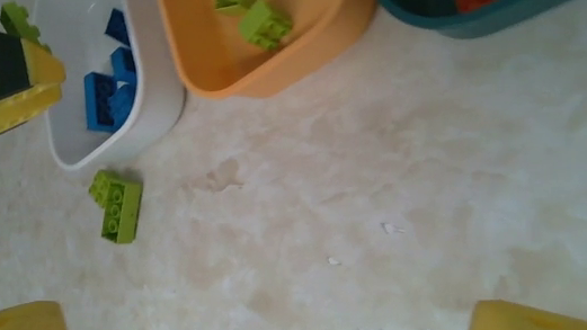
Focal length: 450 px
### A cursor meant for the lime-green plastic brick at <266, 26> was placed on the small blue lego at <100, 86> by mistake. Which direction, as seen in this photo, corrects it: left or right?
right

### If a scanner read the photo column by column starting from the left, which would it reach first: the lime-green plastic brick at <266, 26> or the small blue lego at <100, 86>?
the small blue lego

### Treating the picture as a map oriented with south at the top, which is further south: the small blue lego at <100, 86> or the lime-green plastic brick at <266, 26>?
the lime-green plastic brick

